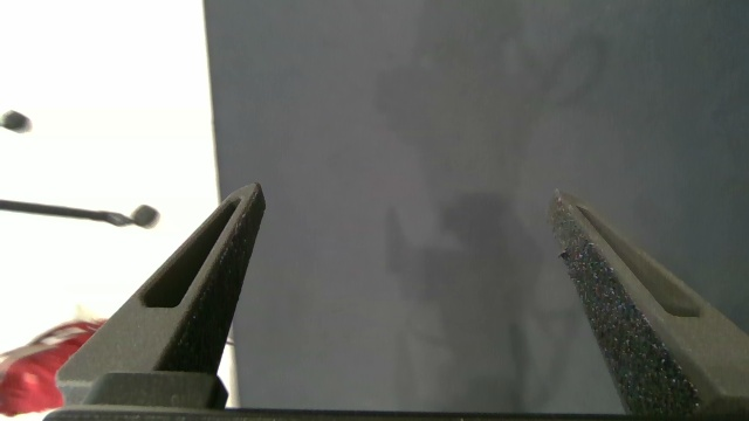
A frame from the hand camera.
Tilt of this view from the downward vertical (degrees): 16°
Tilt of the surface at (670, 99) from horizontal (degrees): 0°
